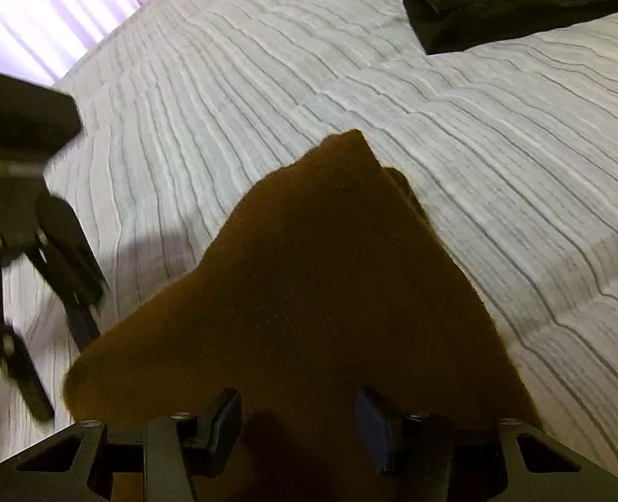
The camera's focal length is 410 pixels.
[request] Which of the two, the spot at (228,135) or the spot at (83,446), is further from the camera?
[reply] It's the spot at (228,135).
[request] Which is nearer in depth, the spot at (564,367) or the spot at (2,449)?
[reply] Going with the spot at (564,367).
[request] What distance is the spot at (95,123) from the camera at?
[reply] About 55.4cm.
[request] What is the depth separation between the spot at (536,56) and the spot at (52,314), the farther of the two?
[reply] Around 6.8cm, I think.
